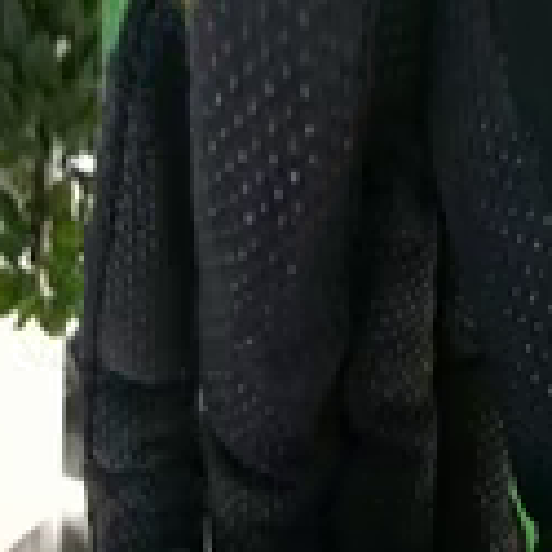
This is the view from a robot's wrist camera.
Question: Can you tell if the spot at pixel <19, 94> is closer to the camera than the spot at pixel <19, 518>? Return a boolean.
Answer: True

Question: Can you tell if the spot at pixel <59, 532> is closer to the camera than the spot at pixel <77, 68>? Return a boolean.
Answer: False

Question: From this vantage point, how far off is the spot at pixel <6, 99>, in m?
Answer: Approximately 2.58 m.

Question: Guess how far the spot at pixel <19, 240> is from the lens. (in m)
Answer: Approximately 2.67 m.

